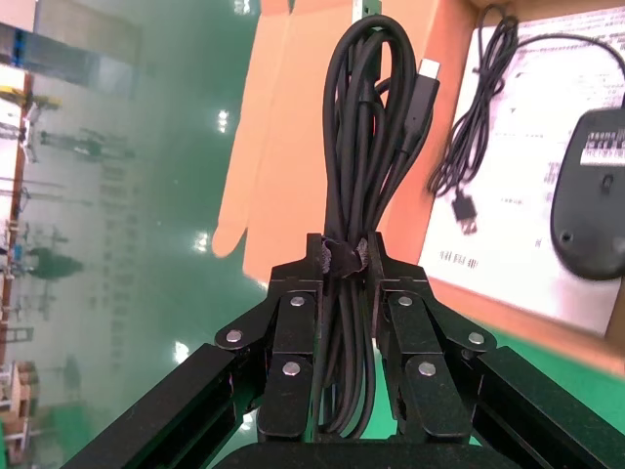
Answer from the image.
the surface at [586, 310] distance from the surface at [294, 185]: 262 millimeters
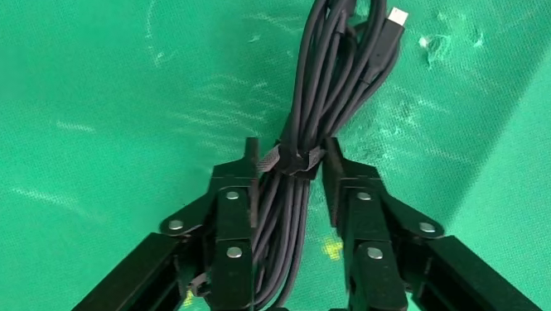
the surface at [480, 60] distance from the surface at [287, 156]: 109 millimeters
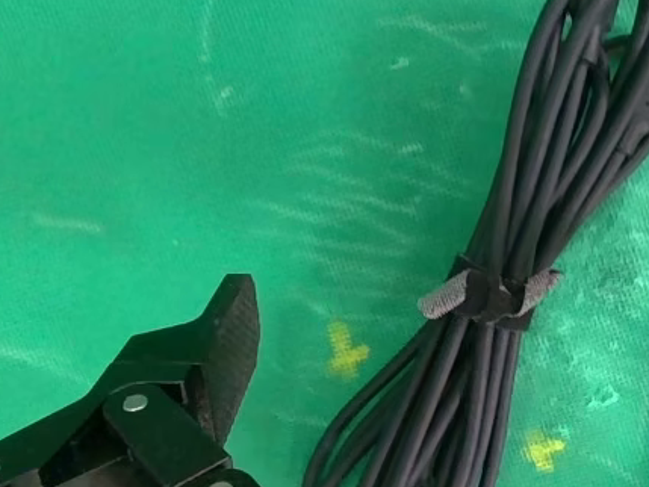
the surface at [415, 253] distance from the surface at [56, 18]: 115 millimeters
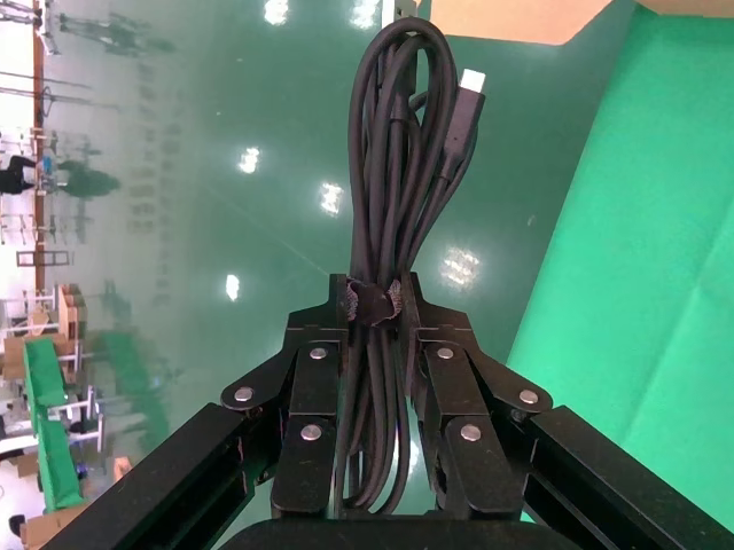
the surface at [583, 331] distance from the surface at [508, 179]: 142 millimeters
